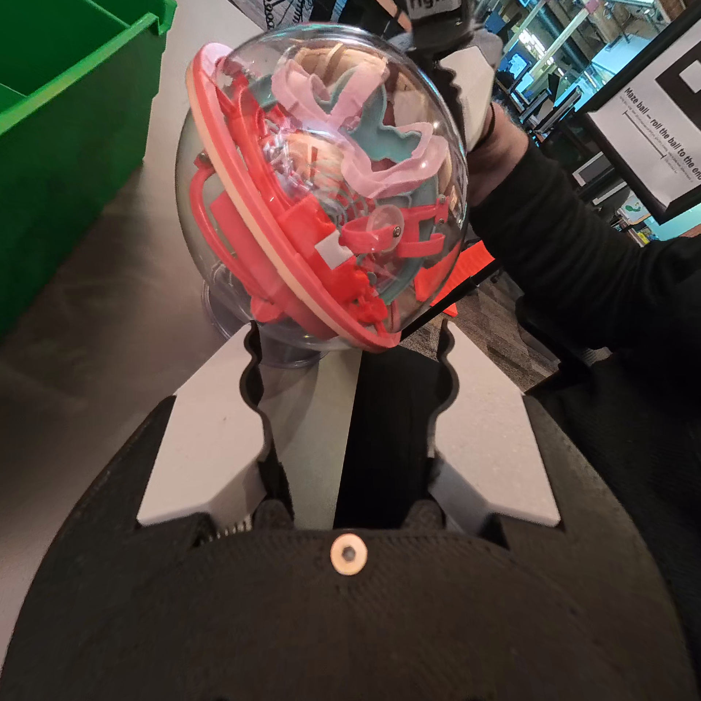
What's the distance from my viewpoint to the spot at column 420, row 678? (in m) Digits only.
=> 0.038
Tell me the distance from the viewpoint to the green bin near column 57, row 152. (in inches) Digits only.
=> 4.7
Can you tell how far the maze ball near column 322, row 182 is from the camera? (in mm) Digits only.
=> 97
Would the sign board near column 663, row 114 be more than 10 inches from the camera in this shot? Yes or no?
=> yes
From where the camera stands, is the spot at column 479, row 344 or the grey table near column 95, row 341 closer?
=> grey table near column 95, row 341
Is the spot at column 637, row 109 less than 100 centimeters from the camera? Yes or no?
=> yes
